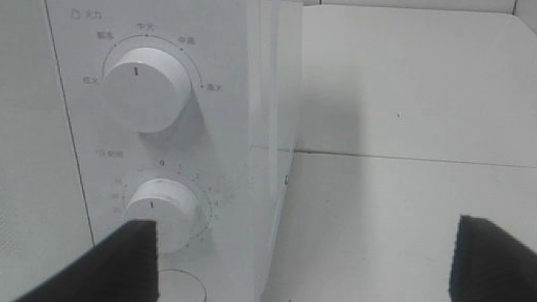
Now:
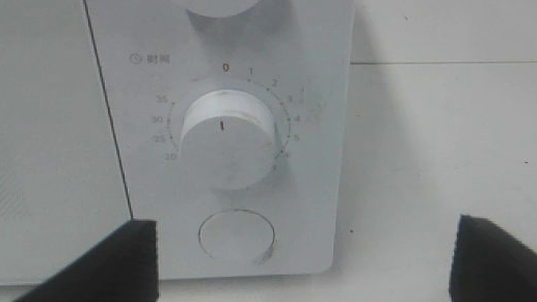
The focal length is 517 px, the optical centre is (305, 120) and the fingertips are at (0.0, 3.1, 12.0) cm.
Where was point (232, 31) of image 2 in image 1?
[164, 139]
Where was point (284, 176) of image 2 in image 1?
[209, 247]
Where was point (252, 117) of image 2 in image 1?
[174, 200]
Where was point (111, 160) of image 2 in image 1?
[84, 222]
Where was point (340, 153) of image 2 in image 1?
[250, 231]
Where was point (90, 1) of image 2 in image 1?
[71, 113]
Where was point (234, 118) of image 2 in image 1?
[160, 200]
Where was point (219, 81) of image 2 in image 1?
[157, 172]
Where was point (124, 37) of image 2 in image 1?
[92, 138]
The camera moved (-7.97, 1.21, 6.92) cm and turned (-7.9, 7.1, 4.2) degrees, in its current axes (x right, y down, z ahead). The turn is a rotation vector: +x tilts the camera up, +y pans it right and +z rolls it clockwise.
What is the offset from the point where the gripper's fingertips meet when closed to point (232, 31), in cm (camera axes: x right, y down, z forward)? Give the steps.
Same point in image 1: (164, 139)
Lens distortion: small
With the camera's turn undone = (164, 139) rotated by (7.9, -7.1, -4.2) degrees = (91, 80)
Shift in x = 91 − 232 = -141 px
Pixels from centre = 91 − 305 = -214 px
Depth = (focal length × move right − pixels from centre × move ahead) / shift = (517 × (-7.97) − (-214) × 6.92) / (-141) = (-4120.49 − (-1480.88)) / (-141) = -2639.61 / (-141) = 18.7 cm
Right of the camera = (x − centre x) × depth / focal length = (232 − 305) × 18.7 / 517 = -2.6 cm
Down from the camera = (y − centre y) × depth / focal length = (31 − 120) × 18.7 / 517 = -3.2 cm
Offset = (right, down, depth) − fingertips = (-2.6, -3.2, 18.7) − (0.0, 3.1, 12.0) = (-2.6, -6.3, 6.7) cm
Between the fingers? no
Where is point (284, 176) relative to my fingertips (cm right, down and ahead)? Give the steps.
Same point in image 1: (209, 247)
Lens distortion: small
With the camera's turn undone = (209, 247) rotated by (7.9, -7.1, -4.2) degrees = (151, 185)
Shift in x = 151 − 284 = -133 px
Pixels from centre = 151 − 305 = -154 px
Depth = (focal length × move right − pixels from centre × move ahead) / shift = (517 × (-7.97) − (-154) × 6.92) / (-133) = (-4120.49 − (-1065.68)) / (-133) = -3054.81 / (-133) = 23.0 cm
Right of the camera = (x − centre x) × depth / focal length = (284 − 305) × 23.0 / 517 = -0.9 cm
Down from the camera = (y − centre y) × depth / focal length = (176 − 120) × 23.0 / 517 = 2.5 cm
Offset = (right, down, depth) − fingertips = (-0.9, 2.5, 23.0) − (0.0, 3.1, 12.0) = (-0.9, -0.6, 11.0) cm
Between the fingers? no
